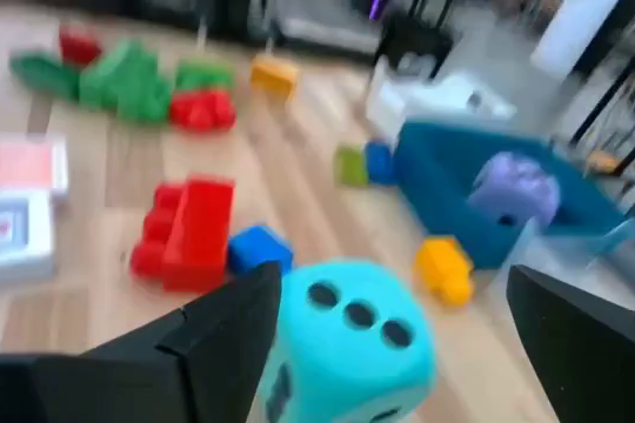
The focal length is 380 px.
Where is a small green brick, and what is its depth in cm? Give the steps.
Pixel: (351, 169)
Endpoints: (334, 166), (365, 166)
Apparent size = 365 - 334 = 31 px
Physical size ≈ 3.6 cm
Distance from the camera = focal length · physical size / apparent size = 380 · 3.6 / 31 = 44.1 cm
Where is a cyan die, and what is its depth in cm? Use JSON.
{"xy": [351, 364], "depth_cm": 17.6}
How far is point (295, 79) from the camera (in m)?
0.538
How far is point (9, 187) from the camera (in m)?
0.258
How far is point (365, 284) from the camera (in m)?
0.216
